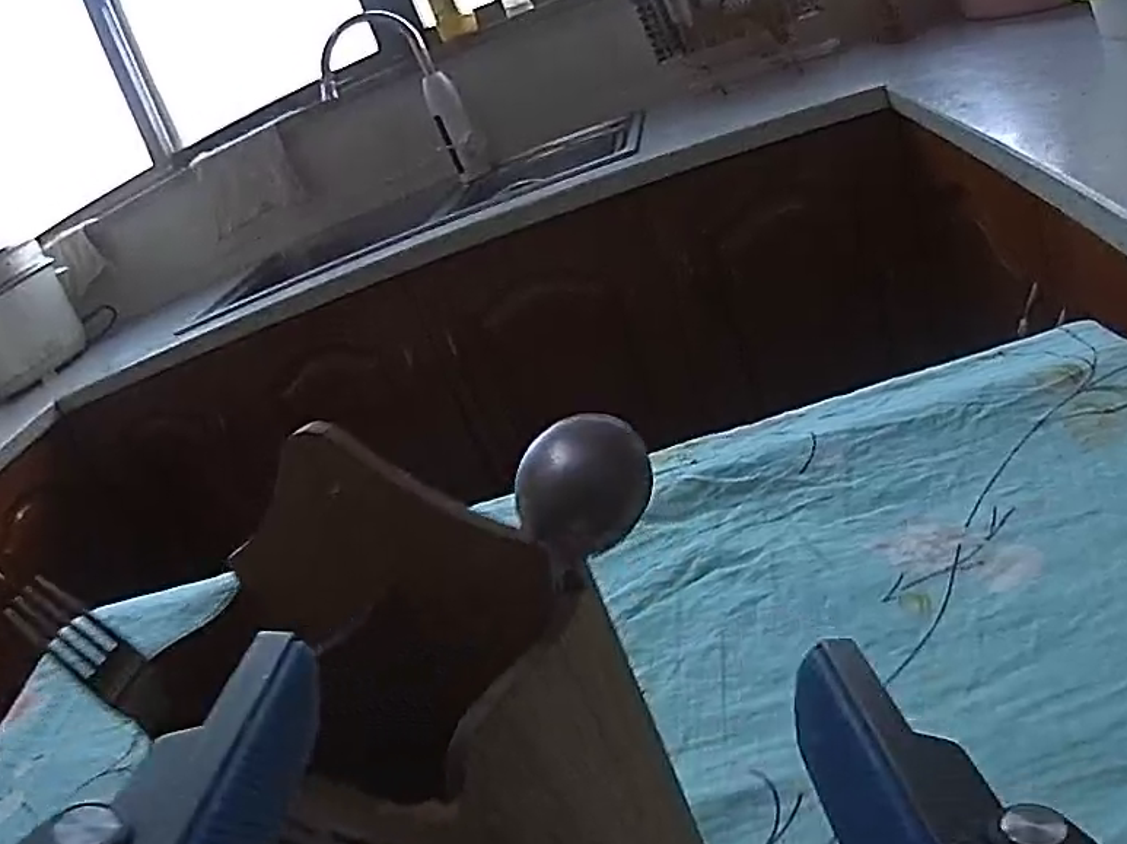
[request] How wide is the round grey metal spoon, for grasping purposes, in cm?
[reply] That'd be about 3.7 cm.
[request] Report the depth value at the round grey metal spoon. (Unit: cm)
[reply] I'd say 21.8 cm.
[request] Along the viewing direction, how far away is the dark metal fork, in cm?
[reply] It's roughly 24.6 cm from the lens.
